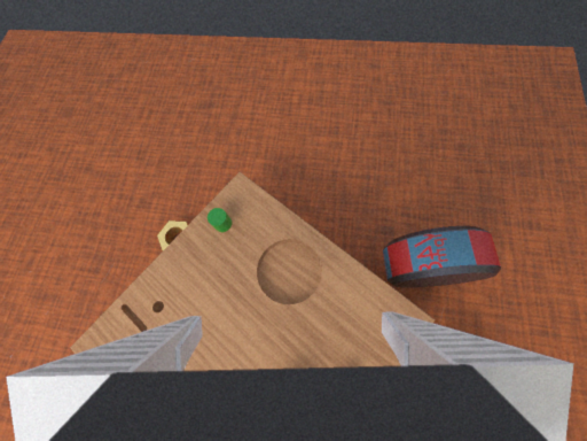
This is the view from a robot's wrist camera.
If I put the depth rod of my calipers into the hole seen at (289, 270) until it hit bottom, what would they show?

about 9 millimetres

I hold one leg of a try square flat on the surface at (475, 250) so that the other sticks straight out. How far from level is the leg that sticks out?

about 75°

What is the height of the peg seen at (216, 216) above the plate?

about 17 millimetres

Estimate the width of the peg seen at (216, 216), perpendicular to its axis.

about 15 millimetres

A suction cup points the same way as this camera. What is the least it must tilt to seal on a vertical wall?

about 70°

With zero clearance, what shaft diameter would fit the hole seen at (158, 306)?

about 9 millimetres

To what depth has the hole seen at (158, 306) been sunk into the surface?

about 8 millimetres

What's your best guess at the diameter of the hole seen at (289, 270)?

about 50 millimetres

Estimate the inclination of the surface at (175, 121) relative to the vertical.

about 90°

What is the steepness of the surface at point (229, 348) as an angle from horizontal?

about 0°

